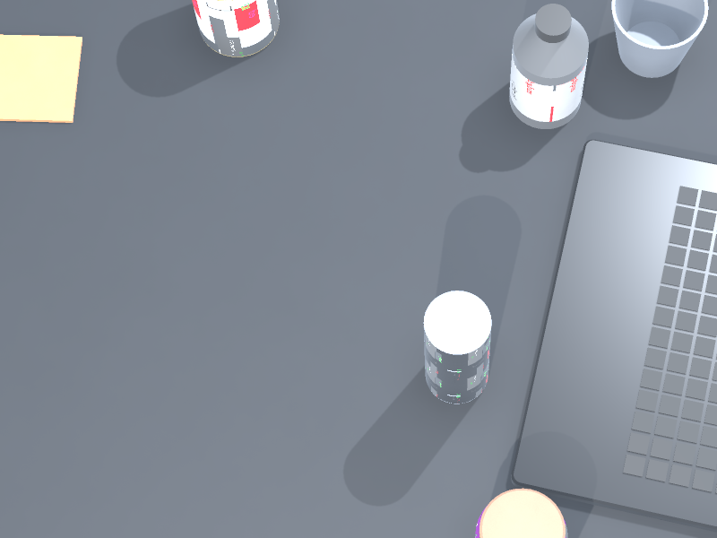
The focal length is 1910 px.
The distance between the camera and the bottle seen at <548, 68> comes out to 1.60 metres.
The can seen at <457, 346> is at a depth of 1.48 metres.
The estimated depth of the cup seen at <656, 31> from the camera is 1.72 metres.
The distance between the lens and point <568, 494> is 1.56 metres.
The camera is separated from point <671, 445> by 1.57 metres.
